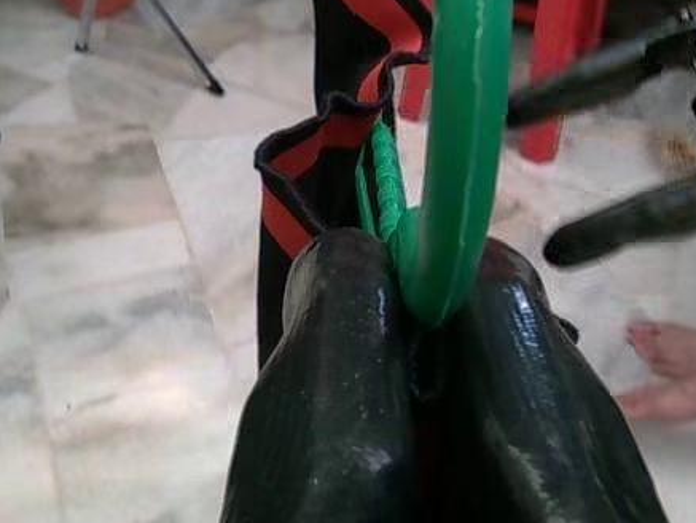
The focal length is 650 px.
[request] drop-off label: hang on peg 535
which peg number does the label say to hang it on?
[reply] it says peg 535.
[request] Give an estimate of the distance between the green hook seen at column 459, row 74 and point column 161, row 490. In millimeters, please. No need to be exact. Digits only.
[reply] 913
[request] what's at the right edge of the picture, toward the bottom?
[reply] someone's bare feet
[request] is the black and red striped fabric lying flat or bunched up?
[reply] bunched up in folds
[request] From point column 540, row 338, how far is point column 542, row 109 (millimeters)? No need to be exact. Digits only.
[reply] 191
[request] Depth check: which is nearer the camera, the green hook seen at column 459, row 74 or point column 542, row 109?
[reply] green hook seen at column 459, row 74
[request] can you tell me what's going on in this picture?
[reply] a dark gripper is up close to a curved green plastic piece and some black and red striped fabric, with a marble-look tiled floor and someone's bare feet below.
